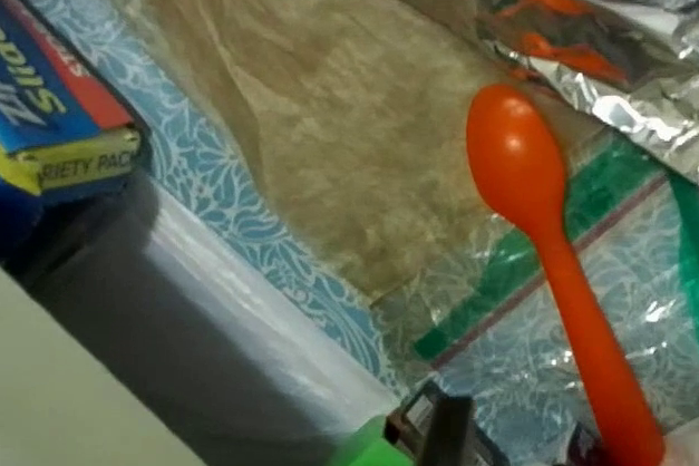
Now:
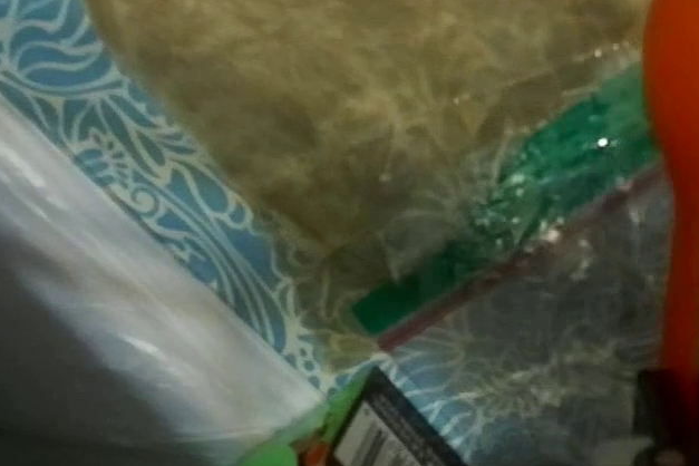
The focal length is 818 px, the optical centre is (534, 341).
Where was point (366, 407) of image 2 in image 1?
[424, 397]
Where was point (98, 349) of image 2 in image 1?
[277, 382]
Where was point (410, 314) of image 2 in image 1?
[448, 346]
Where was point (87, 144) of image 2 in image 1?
[271, 267]
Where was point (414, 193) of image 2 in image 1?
[441, 275]
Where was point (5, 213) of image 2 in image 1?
[228, 309]
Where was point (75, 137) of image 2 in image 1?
[265, 264]
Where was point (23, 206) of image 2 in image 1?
[238, 304]
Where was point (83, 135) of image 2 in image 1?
[269, 263]
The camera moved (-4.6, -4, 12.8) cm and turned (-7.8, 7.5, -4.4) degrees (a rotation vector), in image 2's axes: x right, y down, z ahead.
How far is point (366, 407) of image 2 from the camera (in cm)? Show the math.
Match in image 1: (424, 397)
Lens distortion: small
Without the rotation = (424, 397) rotated by (7.8, -7.5, 4.4) degrees = (312, 272)
Disparity in y = 272 − 407 = -135 px
Pixels from centre = 272 − 341 = -69 px
Depth = (focal length × move down − pixels from centre × move ahead) ÷ disparity = (818 × (-4) − (-69) × 12.8) ÷ (-135) = (-3272 − (-883.2)) ÷ (-135) = -2388.8 ÷ (-135) = 17.7 cm
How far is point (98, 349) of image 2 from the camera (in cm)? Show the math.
Match in image 1: (277, 382)
Lens distortion: small
Without the rotation = (277, 382) rotated by (7.8, -7.5, 4.4) degrees = (154, 244)
Disparity in y = 244 − 349 = -105 px
Pixels from centre = 244 − 341 = -97 px
Depth = (focal length × move down − pixels from centre × move ahead) ÷ disparity = (818 × (-4) − (-97) × 12.8) ÷ (-105) = (-3272 − (-1241.6)) ÷ (-105) = -2030.4 ÷ (-105) = 19.3 cm
